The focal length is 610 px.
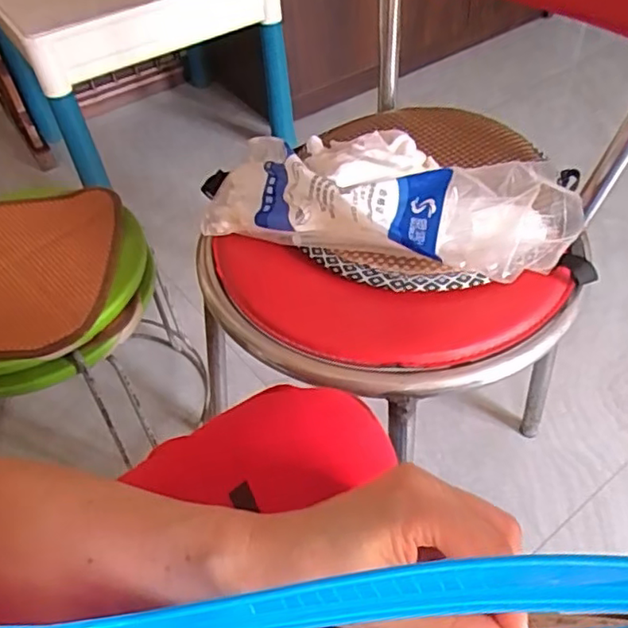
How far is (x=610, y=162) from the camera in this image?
591 mm

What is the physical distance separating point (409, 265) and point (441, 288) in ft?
0.116

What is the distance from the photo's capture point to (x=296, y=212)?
569mm

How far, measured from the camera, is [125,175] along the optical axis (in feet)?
4.796

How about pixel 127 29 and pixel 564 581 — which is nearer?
pixel 564 581

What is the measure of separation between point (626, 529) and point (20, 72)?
1.497 metres

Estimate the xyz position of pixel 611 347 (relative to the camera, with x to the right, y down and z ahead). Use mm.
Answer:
(506, 57, 1035)

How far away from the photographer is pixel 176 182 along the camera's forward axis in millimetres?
1430

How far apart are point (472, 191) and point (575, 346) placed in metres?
0.605

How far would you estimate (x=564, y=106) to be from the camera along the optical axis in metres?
1.674

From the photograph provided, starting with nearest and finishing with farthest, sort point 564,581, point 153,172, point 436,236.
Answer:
1. point 564,581
2. point 436,236
3. point 153,172

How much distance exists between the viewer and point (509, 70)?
1.734 m

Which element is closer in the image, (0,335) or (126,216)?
(0,335)

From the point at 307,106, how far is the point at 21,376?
111.1 centimetres

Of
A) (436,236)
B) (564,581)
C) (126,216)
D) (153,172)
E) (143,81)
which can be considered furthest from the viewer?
(143,81)

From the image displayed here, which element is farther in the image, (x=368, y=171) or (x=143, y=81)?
(x=143, y=81)

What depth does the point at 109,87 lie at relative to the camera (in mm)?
1594

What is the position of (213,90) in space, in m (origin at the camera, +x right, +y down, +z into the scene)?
(-0.282, -0.628, 1.710)

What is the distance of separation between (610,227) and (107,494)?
3.919 feet

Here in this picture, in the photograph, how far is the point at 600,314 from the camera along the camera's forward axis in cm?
107.3

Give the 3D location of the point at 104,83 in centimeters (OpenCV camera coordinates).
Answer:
(-53.7, -59.0, 156.3)

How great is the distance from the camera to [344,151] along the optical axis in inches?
22.98

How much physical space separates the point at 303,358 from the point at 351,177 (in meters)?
0.169
